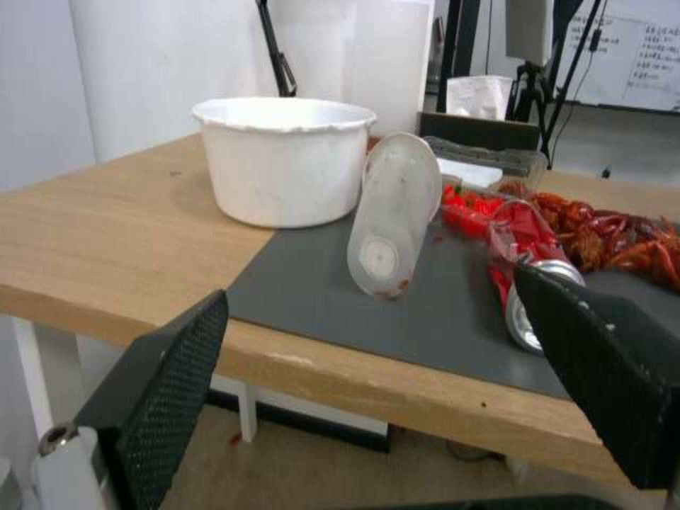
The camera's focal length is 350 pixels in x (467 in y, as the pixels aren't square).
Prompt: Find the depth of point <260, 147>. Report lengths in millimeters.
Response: 350 millimeters

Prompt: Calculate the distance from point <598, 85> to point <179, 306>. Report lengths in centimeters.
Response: 277.2 centimeters

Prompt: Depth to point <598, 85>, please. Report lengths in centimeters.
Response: 219.7 centimeters

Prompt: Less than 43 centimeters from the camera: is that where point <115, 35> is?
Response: no

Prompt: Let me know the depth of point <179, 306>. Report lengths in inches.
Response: 10.7 inches

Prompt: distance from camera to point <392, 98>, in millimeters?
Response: 747 millimeters

